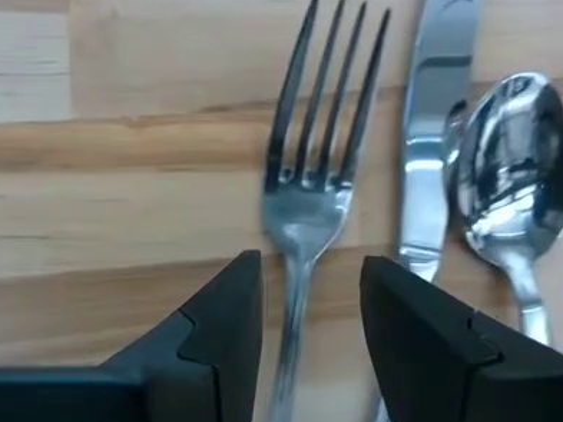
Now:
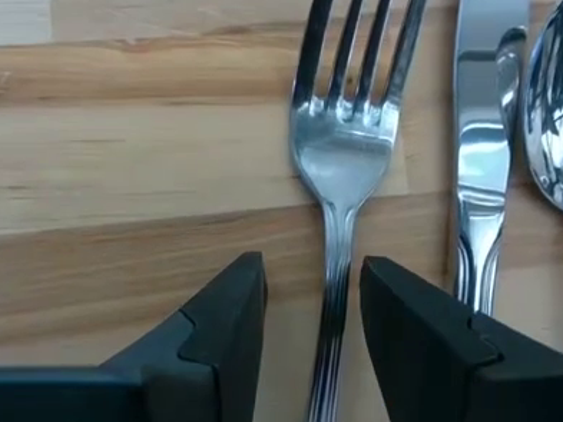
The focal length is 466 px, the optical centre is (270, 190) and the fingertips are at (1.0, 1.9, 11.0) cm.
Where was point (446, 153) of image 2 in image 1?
[393, 211]
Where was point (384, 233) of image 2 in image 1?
[337, 278]
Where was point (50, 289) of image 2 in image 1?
[67, 319]
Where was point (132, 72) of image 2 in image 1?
[135, 143]
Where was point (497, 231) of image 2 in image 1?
[432, 276]
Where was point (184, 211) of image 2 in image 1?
[174, 258]
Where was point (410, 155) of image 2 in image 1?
[363, 213]
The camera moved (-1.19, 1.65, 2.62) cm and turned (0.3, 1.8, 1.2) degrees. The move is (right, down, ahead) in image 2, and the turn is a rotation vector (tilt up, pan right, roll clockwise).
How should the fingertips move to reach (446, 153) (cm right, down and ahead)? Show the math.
In image 1: (393, 211)
Lens distortion: small
Without the rotation = (393, 211) rotated by (-0.3, -1.8, -1.2) degrees = (378, 211)
Shift in x = 378 - 446 = -68 px
Pixels from centre = 378 - 270 = 108 px
Depth = (focal length * move right - pixels from centre * move ahead) / shift = (466 * (-1.19) - 108 * 2.62) / (-68) = (-554.54 - 282.96) / (-68) = -837.5 / (-68) = 12.3 cm
Right of the camera = (x - centre x) * depth / focal length = (446 - 270) * 12.3 / 466 = 4.6 cm
Down from the camera = (y - centre y) * depth / focal length = (153 - 190) * 12.3 / 466 = -1.0 cm
Offset = (right, down, depth) - fingertips = (4.6, -1.0, 12.3) - (1.0, 1.9, 11.0) = (3.6, -2.9, 1.3) cm
Between the fingers? no
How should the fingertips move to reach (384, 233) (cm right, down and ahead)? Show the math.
In image 1: (337, 278)
Lens distortion: small
Without the rotation = (337, 278) rotated by (-0.3, -1.8, -1.2) degrees = (324, 279)
Shift in x = 324 - 384 = -60 px
Pixels from centre = 324 - 270 = 54 px
Depth = (focal length * move right - pixels from centre * move ahead) / shift = (466 * (-1.19) - 54 * 2.62) / (-60) = (-554.54 - 141.48) / (-60) = -696.02 / (-60) = 11.6 cm
Right of the camera = (x - centre x) * depth / focal length = (384 - 270) * 11.6 / 466 = 2.8 cm
Down from the camera = (y - centre y) * depth / focal length = (233 - 190) * 11.6 / 466 = 1.1 cm
Offset = (right, down, depth) - fingertips = (2.8, 1.1, 11.6) - (1.0, 1.9, 11.0) = (1.8, -0.8, 0.6) cm
Between the fingers? maybe
